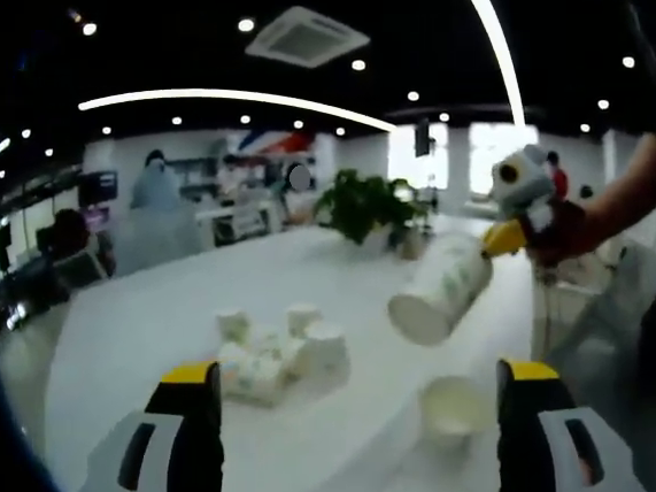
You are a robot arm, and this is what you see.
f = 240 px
### Is the spot at (508,123) located more distant from the camera compared to the potted plant @ (364,207)?
Yes.

### Estimate the camera's range to the spot at (245,128).
Depth: 4.82 metres.

### Pick the farther one: the spot at (476,170) or the spot at (363,306).
The spot at (476,170) is farther.

